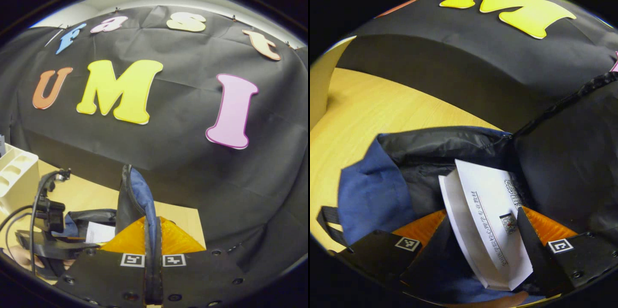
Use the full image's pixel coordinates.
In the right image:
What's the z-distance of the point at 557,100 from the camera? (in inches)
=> 11.4
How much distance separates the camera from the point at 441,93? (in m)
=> 0.359
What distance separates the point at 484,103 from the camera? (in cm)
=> 36.6
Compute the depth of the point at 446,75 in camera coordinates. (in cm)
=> 30.5
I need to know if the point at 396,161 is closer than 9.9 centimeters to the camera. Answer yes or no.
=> no
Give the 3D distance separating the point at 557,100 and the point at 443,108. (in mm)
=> 329
